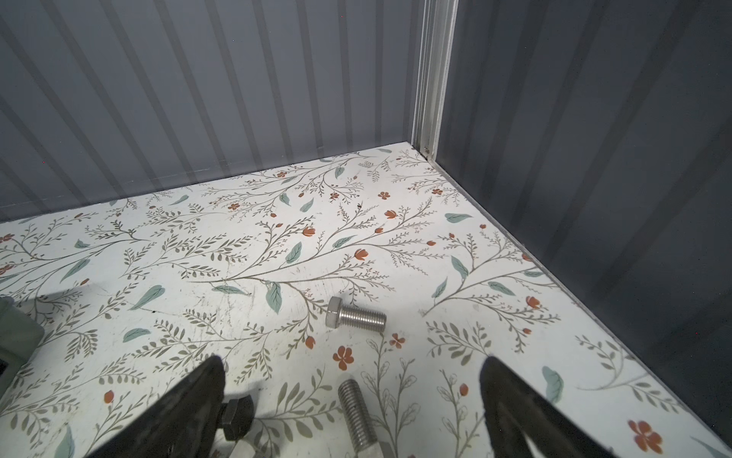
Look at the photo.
Q1. If I'm looking through this camera, how far away is the black screw @ 237,416?
A1. About 16.6 cm.

Q2. If I'm looking through this camera, how far away is the silver screw @ 357,412?
A2. About 16.8 cm.

Q3. If I'm looking through this camera, how far away is point 447,270?
A3. About 26.3 cm.

Q4. If I'm looking through this camera, how far away is point 390,69?
A4. About 42.6 cm.

Q5. If I'm looking through this camera, how far away is point 528,395?
A5. About 7.3 cm.

